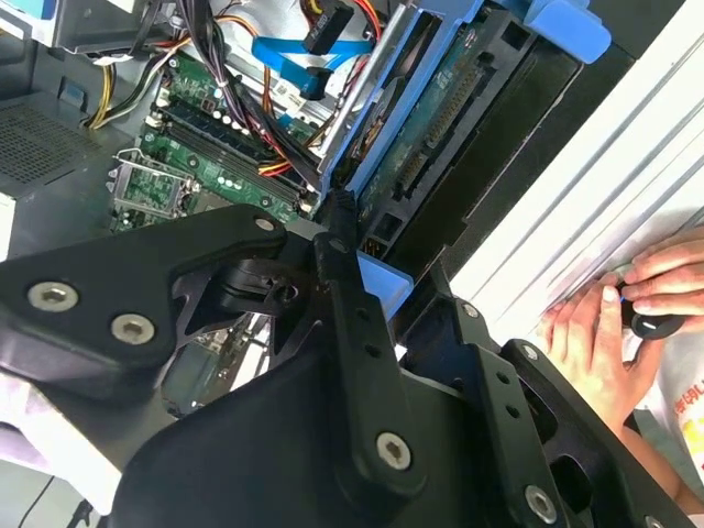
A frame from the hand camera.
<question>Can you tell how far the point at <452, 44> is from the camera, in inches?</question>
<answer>That's 4.7 inches.</answer>
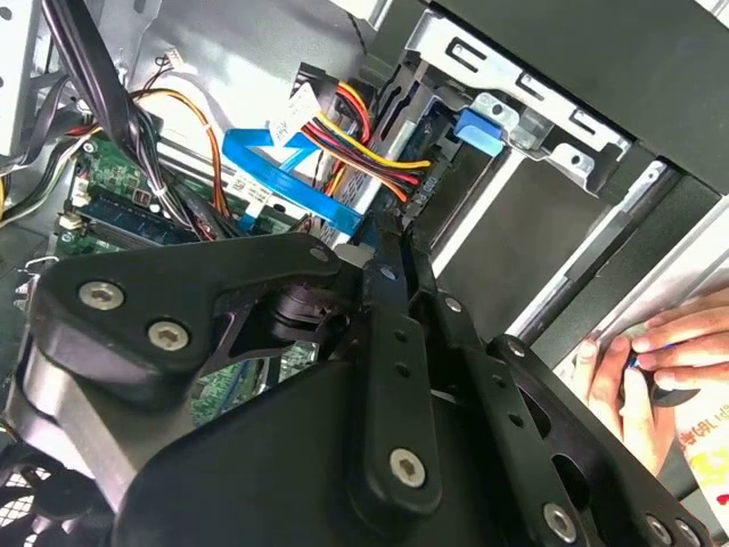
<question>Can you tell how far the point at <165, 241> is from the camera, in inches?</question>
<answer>That's 11.9 inches.</answer>
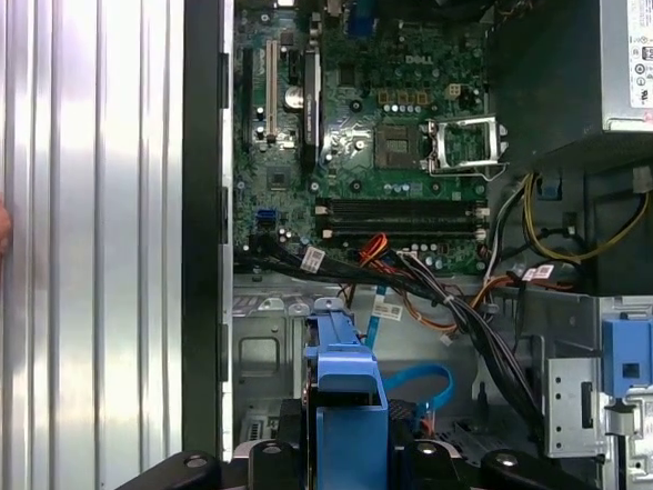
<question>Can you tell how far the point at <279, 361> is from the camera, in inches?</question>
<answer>That's 15.9 inches.</answer>
